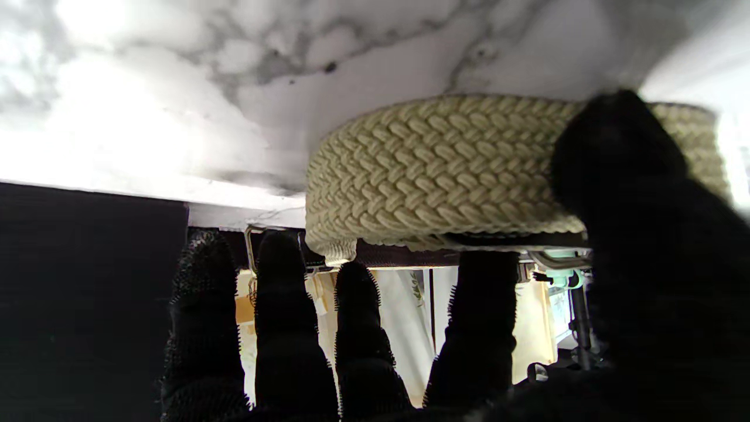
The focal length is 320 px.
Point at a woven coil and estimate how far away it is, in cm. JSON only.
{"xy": [430, 169], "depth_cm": 7.2}
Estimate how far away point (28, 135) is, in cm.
8.6
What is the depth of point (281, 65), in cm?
6.4
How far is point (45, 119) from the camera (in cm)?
7.9
